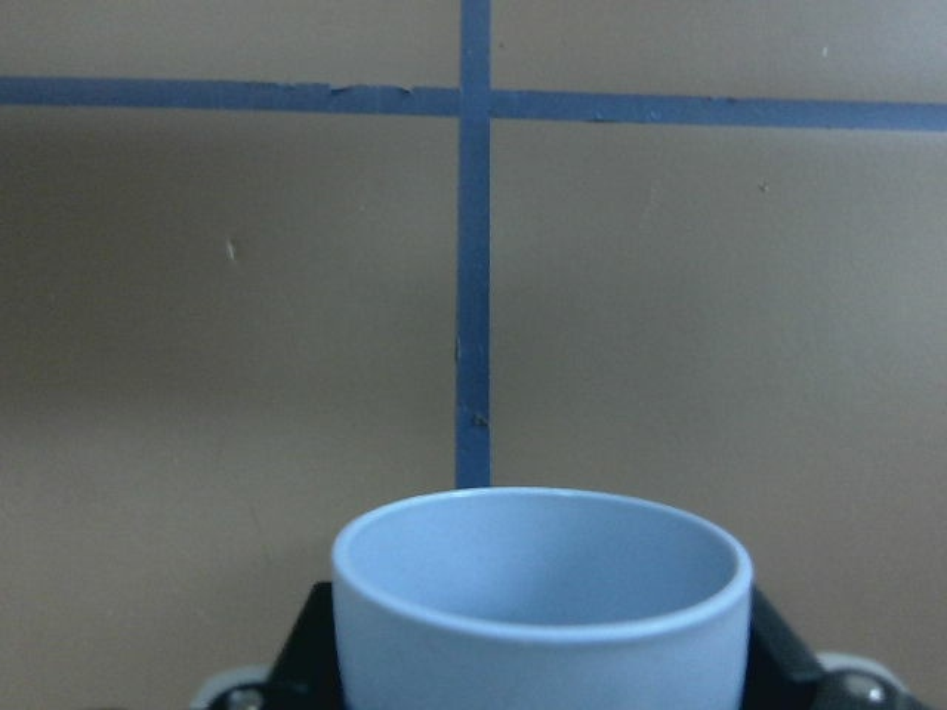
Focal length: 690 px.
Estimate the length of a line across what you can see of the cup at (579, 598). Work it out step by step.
Physical span: about 7.7 cm
Endpoints: (333, 598), (749, 598)
Apparent span = 749 - 333 = 416 px
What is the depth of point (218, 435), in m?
0.196
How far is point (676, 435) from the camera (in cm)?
20.3
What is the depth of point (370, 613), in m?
0.116
